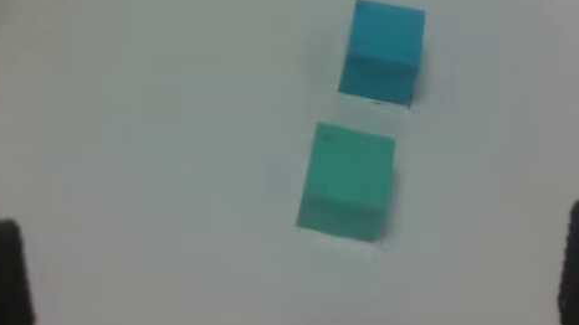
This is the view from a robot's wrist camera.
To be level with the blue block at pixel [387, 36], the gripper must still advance 27.4 centimetres.
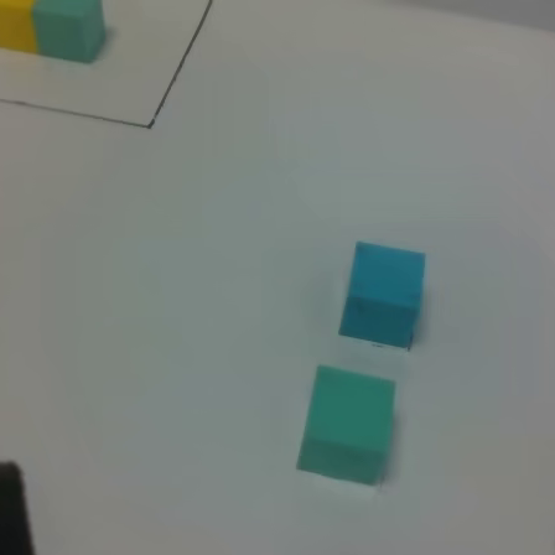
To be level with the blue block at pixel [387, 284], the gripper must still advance 27.1 centimetres.
